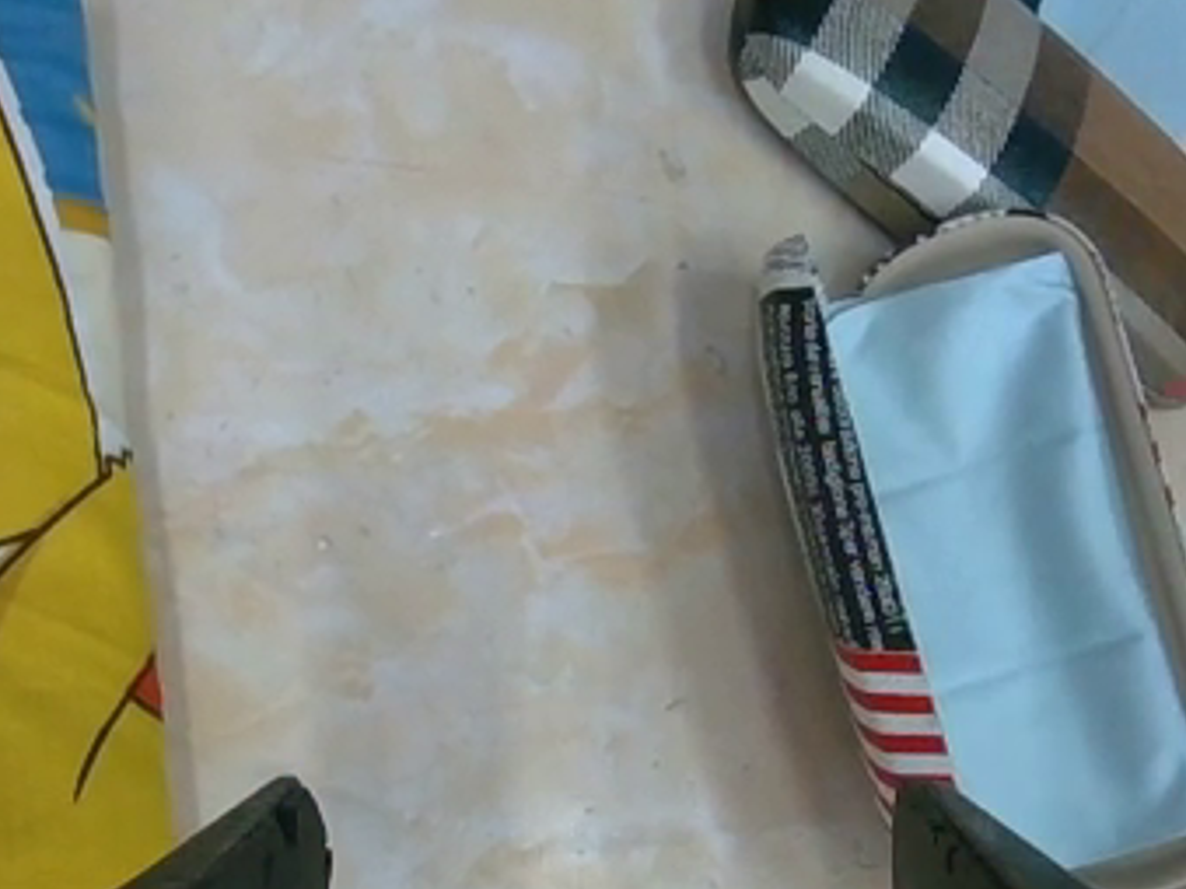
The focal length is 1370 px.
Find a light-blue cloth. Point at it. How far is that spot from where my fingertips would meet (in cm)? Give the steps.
Where the fingertips would meet: at (610, 819), depth ≈ 14.9 cm
Light-blue cloth: at (970, 386), depth ≈ 31.3 cm
Forward = object depth - fingertip depth = 31.3 - 14.9 = 16.4 cm
Right of the fingertips ≈ 8.4 cm
Down from the fingertips ≈ -7.8 cm
Straight-line distance = √(forward² + right² + down²) = √(16.4² + 8.4² + (-7.8)²) = 20.0 cm
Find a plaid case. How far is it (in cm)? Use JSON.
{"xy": [907, 71], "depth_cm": 30.0}
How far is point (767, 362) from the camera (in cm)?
27.3
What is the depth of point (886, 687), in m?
0.26
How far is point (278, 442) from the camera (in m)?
0.27
